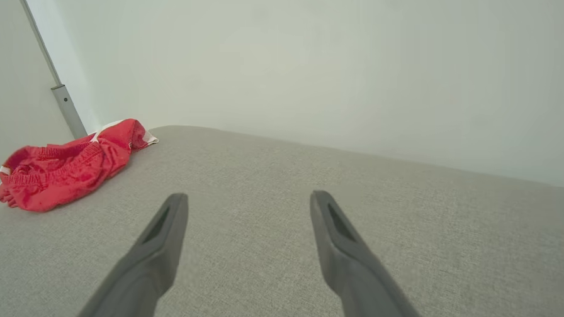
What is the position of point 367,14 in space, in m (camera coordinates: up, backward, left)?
(0.227, -0.519, -0.134)

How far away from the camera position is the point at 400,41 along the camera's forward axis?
512mm

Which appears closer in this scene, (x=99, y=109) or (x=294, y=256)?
(x=294, y=256)

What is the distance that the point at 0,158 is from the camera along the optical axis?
85.4 cm

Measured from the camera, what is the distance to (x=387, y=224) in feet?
0.926

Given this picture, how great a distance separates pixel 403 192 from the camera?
0.328m

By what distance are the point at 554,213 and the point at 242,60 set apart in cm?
57.6

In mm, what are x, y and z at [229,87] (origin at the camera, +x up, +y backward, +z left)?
(164, -722, 121)

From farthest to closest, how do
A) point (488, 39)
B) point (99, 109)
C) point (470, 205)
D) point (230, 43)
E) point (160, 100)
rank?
1. point (99, 109)
2. point (160, 100)
3. point (230, 43)
4. point (488, 39)
5. point (470, 205)

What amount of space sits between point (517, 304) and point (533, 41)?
1.239ft

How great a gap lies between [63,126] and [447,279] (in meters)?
1.202

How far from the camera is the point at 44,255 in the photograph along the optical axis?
298 mm

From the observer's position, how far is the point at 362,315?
0.221 ft

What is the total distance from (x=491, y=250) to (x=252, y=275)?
195 millimetres

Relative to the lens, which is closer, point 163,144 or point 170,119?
point 163,144

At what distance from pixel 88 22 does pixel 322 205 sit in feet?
3.448

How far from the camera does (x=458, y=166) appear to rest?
537mm

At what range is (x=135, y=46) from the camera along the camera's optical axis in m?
0.825

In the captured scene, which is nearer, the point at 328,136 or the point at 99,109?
the point at 328,136

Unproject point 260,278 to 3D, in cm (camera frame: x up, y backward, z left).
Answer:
(-9.7, -23.9, 1.7)

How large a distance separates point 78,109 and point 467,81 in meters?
1.149

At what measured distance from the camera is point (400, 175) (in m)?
0.361

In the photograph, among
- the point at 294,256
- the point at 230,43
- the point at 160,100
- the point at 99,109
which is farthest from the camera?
the point at 99,109
